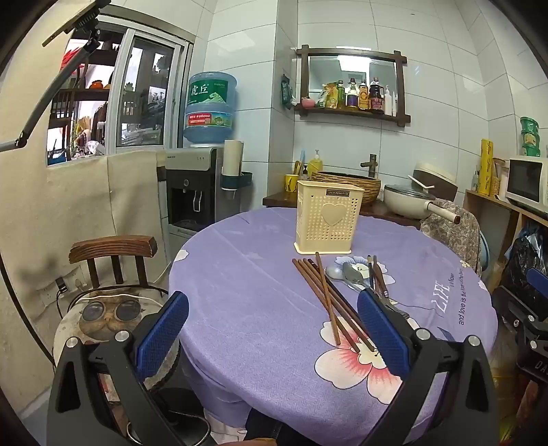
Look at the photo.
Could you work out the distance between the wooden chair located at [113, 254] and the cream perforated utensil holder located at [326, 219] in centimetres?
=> 52.4 centimeters
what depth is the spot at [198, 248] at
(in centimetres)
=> 45.4 centimeters
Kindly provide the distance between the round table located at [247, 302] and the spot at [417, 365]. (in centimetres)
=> 27.2 centimeters
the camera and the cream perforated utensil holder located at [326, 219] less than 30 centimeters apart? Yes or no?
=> No
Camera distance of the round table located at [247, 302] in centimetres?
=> 29.8 centimeters
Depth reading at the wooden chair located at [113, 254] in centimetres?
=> 41.6 centimeters
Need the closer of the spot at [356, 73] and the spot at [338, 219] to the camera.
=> The spot at [338, 219]
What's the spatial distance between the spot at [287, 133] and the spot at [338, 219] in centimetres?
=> 98.7 centimeters
